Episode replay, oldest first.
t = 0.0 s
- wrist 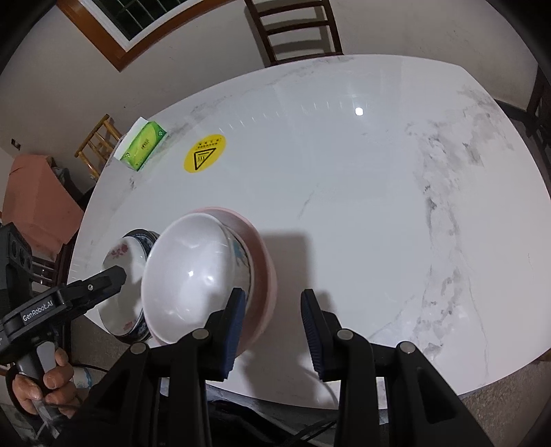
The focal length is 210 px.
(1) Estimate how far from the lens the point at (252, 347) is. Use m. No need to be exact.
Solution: 0.22
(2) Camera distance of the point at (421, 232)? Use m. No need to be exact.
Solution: 0.20
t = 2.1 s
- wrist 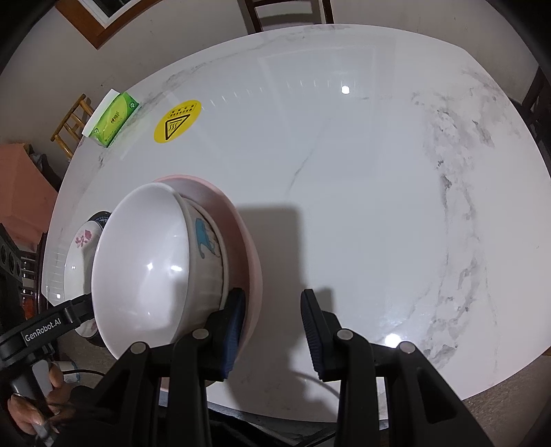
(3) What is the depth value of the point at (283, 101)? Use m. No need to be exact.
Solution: 0.24
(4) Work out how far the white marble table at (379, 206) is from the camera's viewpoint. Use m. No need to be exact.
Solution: 0.17
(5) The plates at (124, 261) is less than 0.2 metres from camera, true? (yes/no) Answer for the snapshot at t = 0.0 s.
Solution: No
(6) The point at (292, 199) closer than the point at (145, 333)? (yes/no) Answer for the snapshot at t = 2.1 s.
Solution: No
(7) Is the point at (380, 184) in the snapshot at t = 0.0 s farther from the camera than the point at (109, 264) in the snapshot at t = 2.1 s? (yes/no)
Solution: Yes
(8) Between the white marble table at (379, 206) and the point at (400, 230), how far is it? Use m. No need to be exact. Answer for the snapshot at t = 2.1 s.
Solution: 0.03
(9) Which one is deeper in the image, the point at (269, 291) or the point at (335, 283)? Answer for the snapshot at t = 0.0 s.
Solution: point at (335, 283)
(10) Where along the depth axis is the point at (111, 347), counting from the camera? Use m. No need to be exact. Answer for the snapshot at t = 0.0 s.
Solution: 1.04
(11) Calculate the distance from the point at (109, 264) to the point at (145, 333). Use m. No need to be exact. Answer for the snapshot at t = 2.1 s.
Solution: 0.06
